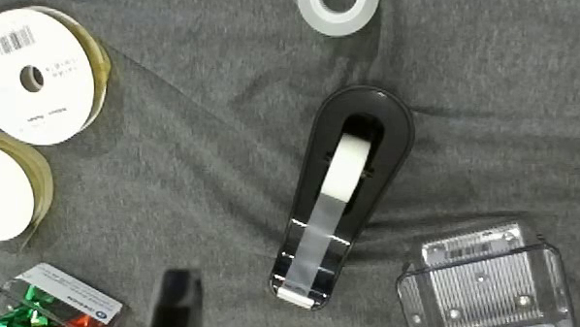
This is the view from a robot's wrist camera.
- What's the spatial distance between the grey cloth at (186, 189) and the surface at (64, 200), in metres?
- Around 0.108 metres
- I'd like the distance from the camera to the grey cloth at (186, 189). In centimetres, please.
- Around 55.6 centimetres
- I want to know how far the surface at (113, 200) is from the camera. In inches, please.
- Around 22.5 inches
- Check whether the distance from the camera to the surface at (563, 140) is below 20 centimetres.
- No
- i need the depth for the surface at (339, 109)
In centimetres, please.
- Around 45.3 centimetres
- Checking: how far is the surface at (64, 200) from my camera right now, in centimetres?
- Around 57.9 centimetres
